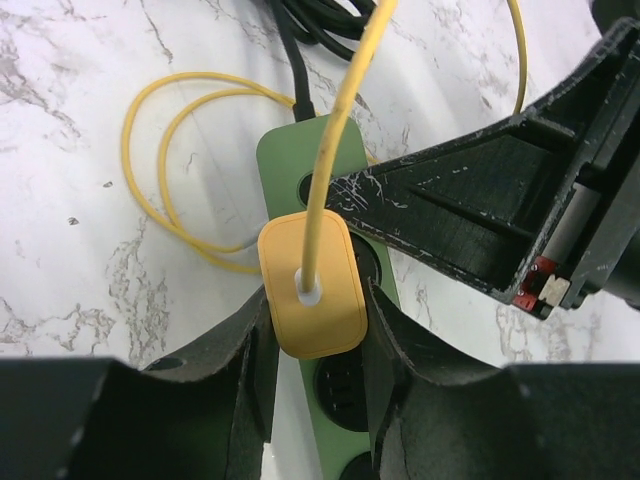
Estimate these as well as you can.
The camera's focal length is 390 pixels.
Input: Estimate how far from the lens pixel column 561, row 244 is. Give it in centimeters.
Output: It's 13.1 cm away.
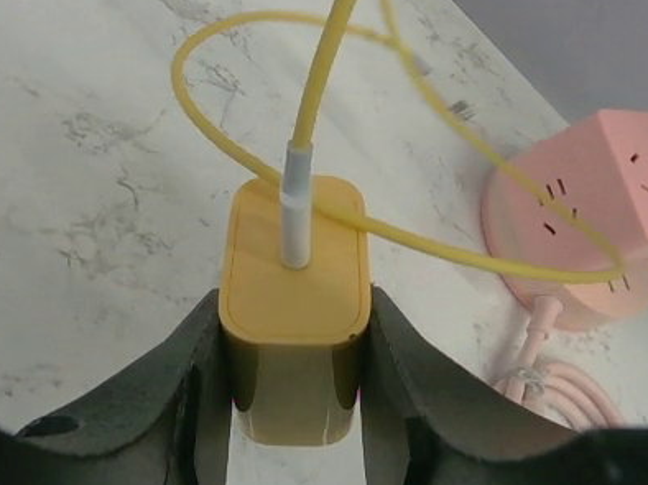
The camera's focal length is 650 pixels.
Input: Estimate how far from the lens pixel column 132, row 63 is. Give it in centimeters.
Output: It's 26.5 cm away.
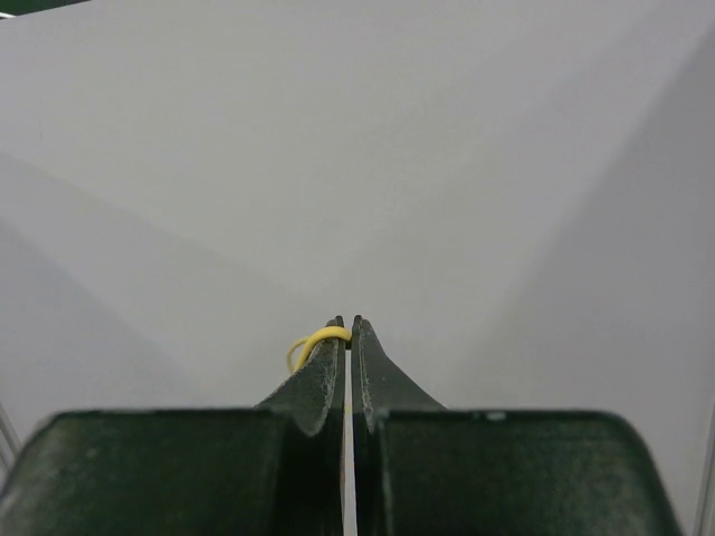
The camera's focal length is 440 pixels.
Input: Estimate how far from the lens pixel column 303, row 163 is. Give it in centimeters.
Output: It's 56.8 cm away.
